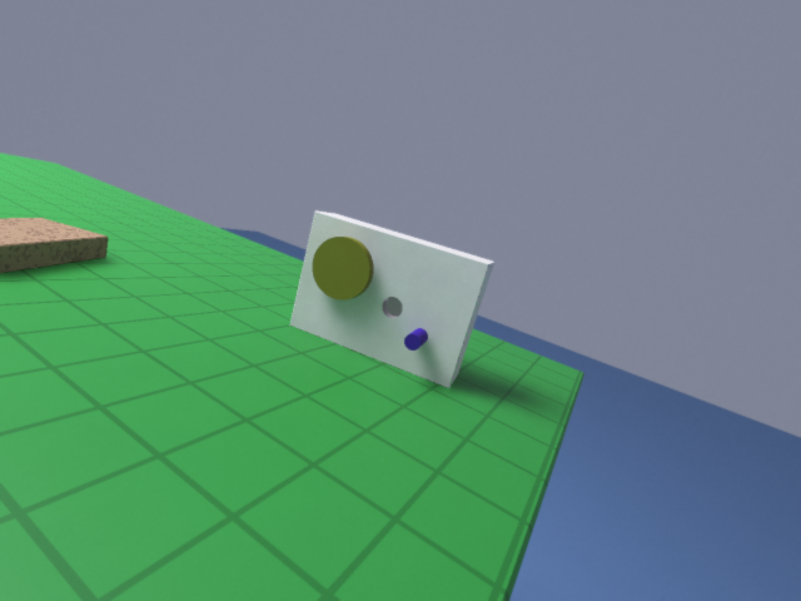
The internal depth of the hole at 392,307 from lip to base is 8mm.
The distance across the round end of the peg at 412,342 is 11mm.
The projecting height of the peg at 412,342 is 18mm.
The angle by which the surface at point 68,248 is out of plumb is 0 deg.
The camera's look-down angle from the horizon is 13 deg.
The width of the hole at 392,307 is 15mm.
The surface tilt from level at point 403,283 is 90 deg.
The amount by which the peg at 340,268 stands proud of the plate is 7mm.
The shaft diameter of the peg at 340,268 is 43mm.
